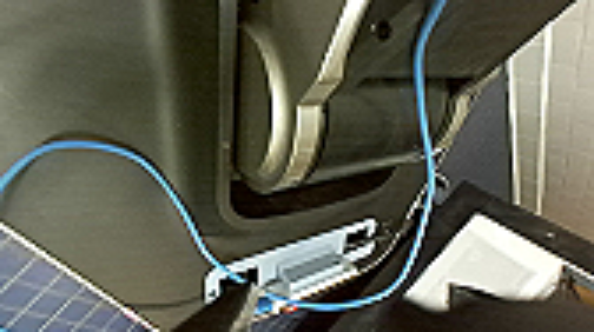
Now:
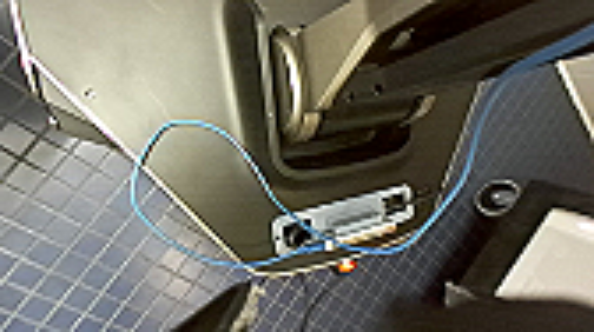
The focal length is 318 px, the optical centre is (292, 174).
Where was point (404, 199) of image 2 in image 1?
[367, 234]
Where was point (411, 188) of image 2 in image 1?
[376, 221]
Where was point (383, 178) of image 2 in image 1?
[350, 213]
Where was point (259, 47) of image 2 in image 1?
[220, 42]
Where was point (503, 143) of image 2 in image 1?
hidden
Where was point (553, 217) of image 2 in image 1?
[475, 222]
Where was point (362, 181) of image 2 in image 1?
[326, 218]
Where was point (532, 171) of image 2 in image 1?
[460, 164]
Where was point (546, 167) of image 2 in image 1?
[471, 162]
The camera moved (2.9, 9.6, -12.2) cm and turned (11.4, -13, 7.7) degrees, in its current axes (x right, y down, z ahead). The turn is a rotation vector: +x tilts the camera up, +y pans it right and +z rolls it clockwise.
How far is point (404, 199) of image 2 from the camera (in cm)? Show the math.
Same point in image 1: (367, 234)
Lens distortion: small
Corrected for the turn = (367, 234) rotated by (-11.4, 13, -7.7) degrees = (470, 294)
Shift in y = 294 - 199 = 95 px
Pixels from centre = 294 - 174 = 120 px
Depth = (focal length × move down - pixels from centre × move ahead) / shift = (318 × 9.6 - 120 × (-12.2)) / 95 = (3052.8 - (-1464)) / 95 = 4516.8 / 95 = 47.5 cm
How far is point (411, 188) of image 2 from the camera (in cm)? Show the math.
Same point in image 1: (376, 221)
Lens distortion: small
Corrected for the turn = (376, 221) rotated by (-11.4, 13, -7.7) degrees = (478, 278)
Shift in y = 278 - 188 = 90 px
Pixels from centre = 278 - 174 = 104 px
Depth = (focal length × move down - pixels from centre × move ahead) / shift = (318 × 9.6 - 104 × (-12.2)) / 90 = (3052.8 - (-1268.8)) / 90 = 4321.6 / 90 = 48.0 cm
